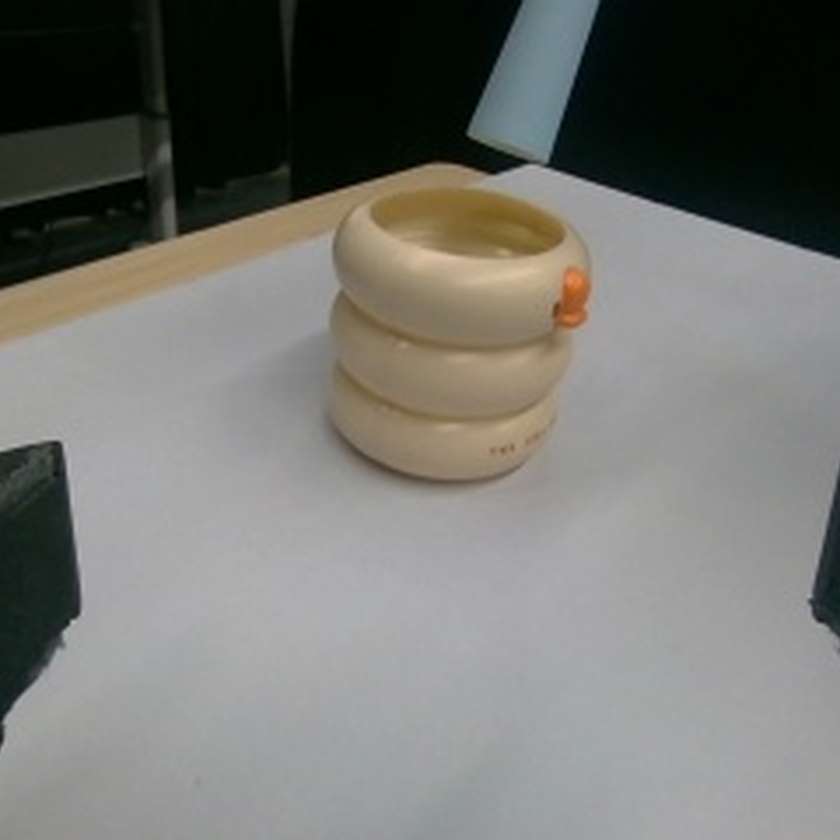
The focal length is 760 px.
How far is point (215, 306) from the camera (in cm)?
43.1
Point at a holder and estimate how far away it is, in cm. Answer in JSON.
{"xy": [453, 330], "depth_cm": 27.4}
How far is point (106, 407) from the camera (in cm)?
34.4
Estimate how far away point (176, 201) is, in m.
2.217
